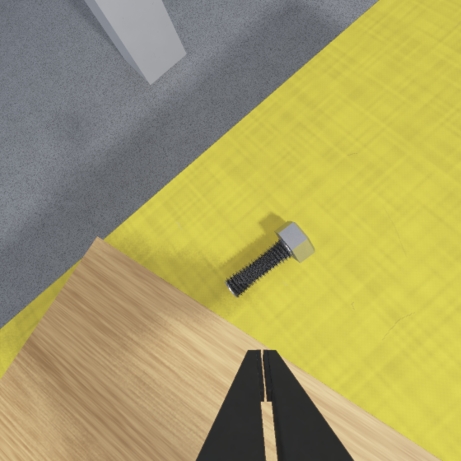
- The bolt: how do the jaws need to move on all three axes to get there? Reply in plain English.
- The fingertips need to go 20 millimeters right, 10 millimeters up and 93 millimeters forward.
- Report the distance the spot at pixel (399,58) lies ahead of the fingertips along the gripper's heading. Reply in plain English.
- Around 185 millimeters forward.
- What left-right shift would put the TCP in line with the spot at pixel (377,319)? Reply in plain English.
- 78 millimeters right, roughly.
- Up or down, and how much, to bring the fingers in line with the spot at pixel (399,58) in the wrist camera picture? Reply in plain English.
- 134 millimeters up.
